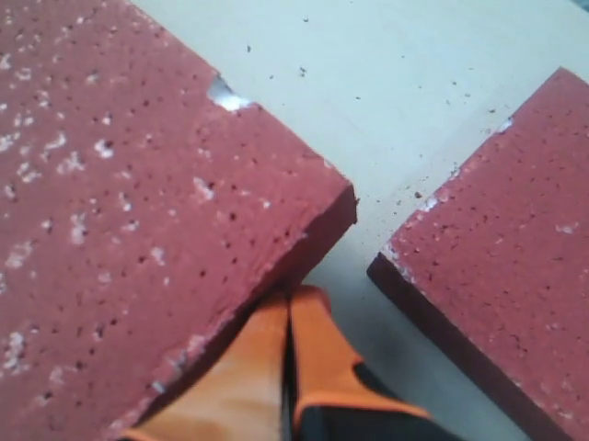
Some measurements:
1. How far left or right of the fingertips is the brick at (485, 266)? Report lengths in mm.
71 right
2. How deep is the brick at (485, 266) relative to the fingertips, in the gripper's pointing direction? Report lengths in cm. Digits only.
4.6
